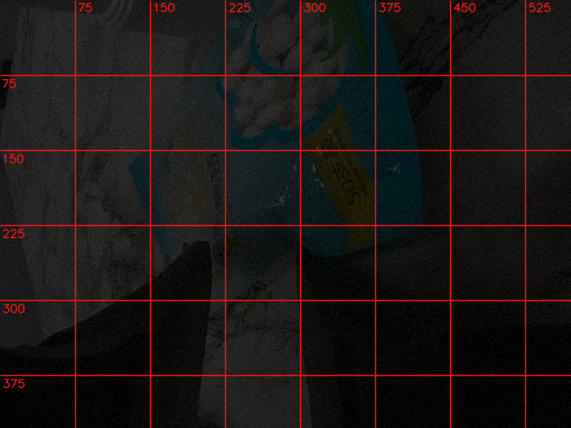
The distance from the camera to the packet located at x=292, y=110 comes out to 12.3 centimetres.
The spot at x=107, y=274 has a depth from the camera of 31.2 centimetres.
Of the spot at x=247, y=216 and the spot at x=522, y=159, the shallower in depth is the spot at x=522, y=159.
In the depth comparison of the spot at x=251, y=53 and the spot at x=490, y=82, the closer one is the spot at x=490, y=82.
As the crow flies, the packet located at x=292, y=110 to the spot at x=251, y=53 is 2.5 centimetres.
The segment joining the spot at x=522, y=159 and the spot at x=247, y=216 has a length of 7.8 centimetres.
